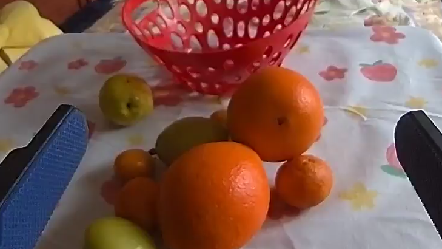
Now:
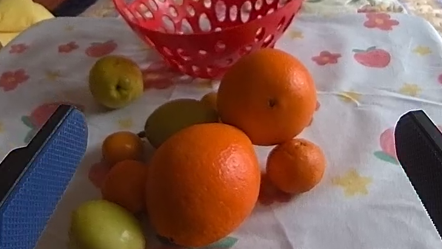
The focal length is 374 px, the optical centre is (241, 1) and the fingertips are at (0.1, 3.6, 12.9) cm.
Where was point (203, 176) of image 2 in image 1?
[213, 193]
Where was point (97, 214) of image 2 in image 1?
[110, 230]
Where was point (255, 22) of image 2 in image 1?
[263, 40]
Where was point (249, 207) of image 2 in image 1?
[259, 222]
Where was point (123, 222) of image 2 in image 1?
[136, 238]
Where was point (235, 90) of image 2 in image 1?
[244, 108]
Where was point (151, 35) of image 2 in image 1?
[160, 53]
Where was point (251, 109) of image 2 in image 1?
[260, 127]
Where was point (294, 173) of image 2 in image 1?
[303, 189]
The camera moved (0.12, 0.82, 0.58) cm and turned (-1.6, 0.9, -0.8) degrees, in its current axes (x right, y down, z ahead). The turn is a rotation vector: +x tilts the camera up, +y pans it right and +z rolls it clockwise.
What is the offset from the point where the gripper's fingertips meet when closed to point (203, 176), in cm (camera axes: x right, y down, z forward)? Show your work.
In image 1: (213, 193)
Lens distortion: too large to triangulate
Depth by eye ≈ 21.0 cm
Right of the camera ≈ -2.3 cm
Down from the camera ≈ 10.7 cm
From the fingertips = (right, down, depth) - fingertips = (-2.3, 10.7, 21.0) - (0.1, 3.6, 12.9) = (-2.4, 7.1, 8.1) cm
Between the fingers? no
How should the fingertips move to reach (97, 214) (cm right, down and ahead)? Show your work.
In image 1: (110, 230)
Lens distortion: too large to triangulate
Depth by eye ≈ 20.6 cm
Right of the camera ≈ -9.5 cm
Down from the camera ≈ 14.2 cm
From the fingertips = (right, down, depth) - fingertips = (-9.5, 14.2, 20.6) - (0.1, 3.6, 12.9) = (-9.6, 10.6, 7.7) cm
Between the fingers? no
